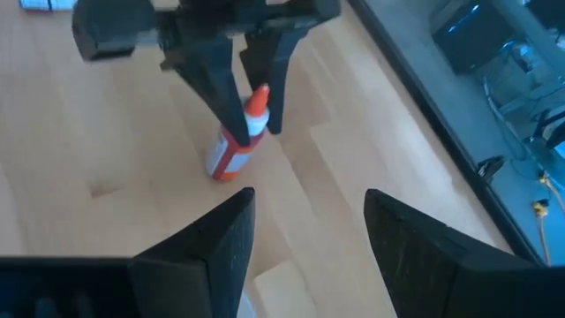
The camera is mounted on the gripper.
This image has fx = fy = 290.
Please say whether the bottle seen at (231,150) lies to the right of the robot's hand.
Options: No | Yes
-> No
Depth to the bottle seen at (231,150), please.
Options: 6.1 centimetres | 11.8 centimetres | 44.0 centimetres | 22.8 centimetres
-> 22.8 centimetres
